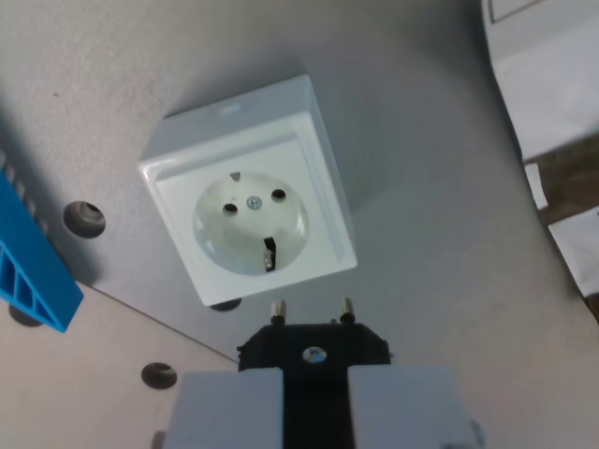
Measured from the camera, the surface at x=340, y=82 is 221 millimetres away.
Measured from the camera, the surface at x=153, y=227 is 249 millimetres away.
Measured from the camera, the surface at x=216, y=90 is 222 millimetres away.
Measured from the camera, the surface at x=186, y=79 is 220 millimetres away.
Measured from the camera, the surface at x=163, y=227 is 249 millimetres away.
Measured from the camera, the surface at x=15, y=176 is 238 millimetres away.
